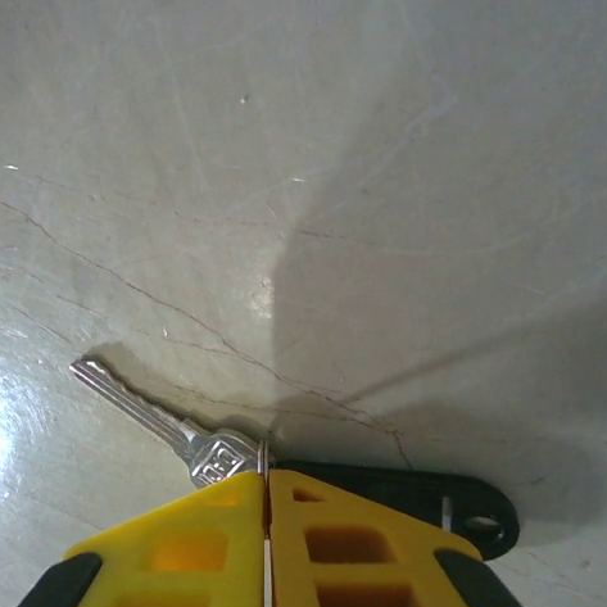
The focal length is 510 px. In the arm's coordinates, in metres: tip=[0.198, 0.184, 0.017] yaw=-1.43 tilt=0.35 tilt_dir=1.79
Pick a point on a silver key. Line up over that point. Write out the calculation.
Silver key: pixel (220, 454)
Going straight down, the gripper lands at: (283, 461)
Offset right in the picture ~ -0.013 m
Offset up in the picture ~ -0.001 m
Picture right, in the arm's axes = (cos(yaw), sin(yaw)) = (cos(-1.43), sin(-1.43)) = (0.140, -0.990)
Picture up, in the arm's axes = (-sin(yaw), cos(yaw)) = (0.990, 0.140)
Move = offset right * picture right + offset up * picture up = -0.013 * (0.140, -0.990) + (-0.001) * (0.990, 0.140) = (-0.003, 0.013) m
New position = tip + move = (0.198, 0.184) + (-0.003, 0.013) = (0.195, 0.197) m
Distance to move = sqrt((-0.003)**2 + 0.013**2) = 0.013 m
Lined up to begin with (within 0.02 m)? 0.013 < 0.02, so yes
